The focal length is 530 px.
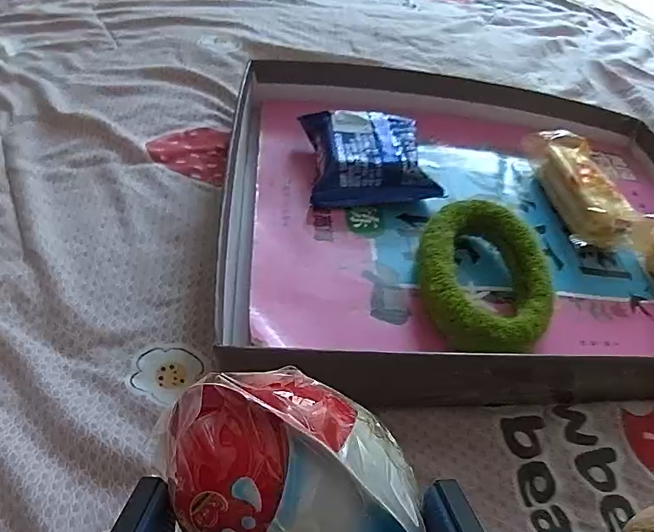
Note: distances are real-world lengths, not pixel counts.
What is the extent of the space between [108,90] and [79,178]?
105 millimetres

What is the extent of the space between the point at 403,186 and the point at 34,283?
0.620 ft

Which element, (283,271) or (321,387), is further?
(283,271)

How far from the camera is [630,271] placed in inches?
10.69

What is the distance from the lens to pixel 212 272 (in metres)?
0.237

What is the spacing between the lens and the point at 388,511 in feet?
0.309

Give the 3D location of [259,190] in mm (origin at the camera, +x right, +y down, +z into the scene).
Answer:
(-35, -41, 277)

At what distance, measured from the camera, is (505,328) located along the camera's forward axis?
0.202 m

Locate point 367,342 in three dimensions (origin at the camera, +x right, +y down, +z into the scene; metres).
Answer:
(0.017, 0.031, 0.215)

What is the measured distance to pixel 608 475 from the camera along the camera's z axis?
0.185 meters

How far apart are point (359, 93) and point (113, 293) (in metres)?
0.214

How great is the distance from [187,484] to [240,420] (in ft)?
0.057

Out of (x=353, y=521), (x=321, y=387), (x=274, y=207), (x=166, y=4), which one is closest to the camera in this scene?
(x=353, y=521)

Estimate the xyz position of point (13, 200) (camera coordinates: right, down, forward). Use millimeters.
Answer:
(-174, -43, 257)

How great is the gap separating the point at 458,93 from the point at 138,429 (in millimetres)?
299

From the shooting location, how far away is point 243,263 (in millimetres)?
231

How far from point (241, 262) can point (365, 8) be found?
1.246 ft

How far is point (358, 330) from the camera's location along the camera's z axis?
0.718 ft

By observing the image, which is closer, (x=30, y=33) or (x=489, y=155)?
(x=489, y=155)

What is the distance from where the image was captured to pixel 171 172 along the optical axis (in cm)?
28.5

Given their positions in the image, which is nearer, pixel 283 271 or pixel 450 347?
pixel 450 347

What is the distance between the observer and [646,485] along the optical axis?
18.1 centimetres

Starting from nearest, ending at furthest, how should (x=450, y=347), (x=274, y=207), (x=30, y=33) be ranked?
(x=450, y=347)
(x=274, y=207)
(x=30, y=33)
